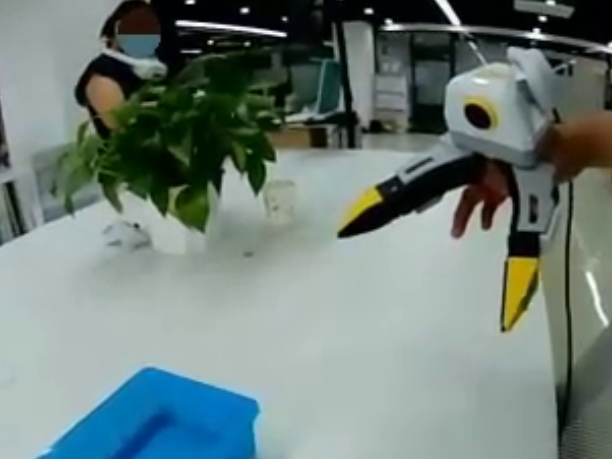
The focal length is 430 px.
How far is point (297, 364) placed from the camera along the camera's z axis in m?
0.435

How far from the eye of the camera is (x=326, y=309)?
54.3 cm

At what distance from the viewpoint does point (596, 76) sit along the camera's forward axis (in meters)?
4.693

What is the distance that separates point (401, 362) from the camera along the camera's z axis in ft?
1.411

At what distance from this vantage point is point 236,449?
28.0cm

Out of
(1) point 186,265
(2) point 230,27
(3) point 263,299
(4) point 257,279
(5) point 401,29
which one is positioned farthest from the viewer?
(5) point 401,29

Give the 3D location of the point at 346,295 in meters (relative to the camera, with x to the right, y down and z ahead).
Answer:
(0.056, 0.089, 0.580)

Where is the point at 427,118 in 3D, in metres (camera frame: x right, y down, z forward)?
(1.864, -1.748, 6.292)

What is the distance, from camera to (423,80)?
6.146 meters

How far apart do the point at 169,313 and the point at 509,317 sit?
424 mm

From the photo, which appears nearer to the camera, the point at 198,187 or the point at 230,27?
the point at 198,187

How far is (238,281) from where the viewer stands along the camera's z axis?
0.635m

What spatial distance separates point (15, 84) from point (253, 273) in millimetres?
3444

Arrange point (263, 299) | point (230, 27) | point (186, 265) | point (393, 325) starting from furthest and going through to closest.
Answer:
point (230, 27) → point (186, 265) → point (263, 299) → point (393, 325)

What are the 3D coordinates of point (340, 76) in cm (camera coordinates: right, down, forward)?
(15.7, -67.3, 178.8)

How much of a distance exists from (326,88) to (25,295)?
1480 millimetres

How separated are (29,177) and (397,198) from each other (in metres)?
3.186

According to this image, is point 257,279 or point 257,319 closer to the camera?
point 257,319

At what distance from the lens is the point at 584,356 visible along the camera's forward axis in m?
0.356

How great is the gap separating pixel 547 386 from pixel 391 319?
21.1cm

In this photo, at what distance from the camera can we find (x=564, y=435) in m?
0.328

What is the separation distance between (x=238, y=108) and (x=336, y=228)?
30.8 cm
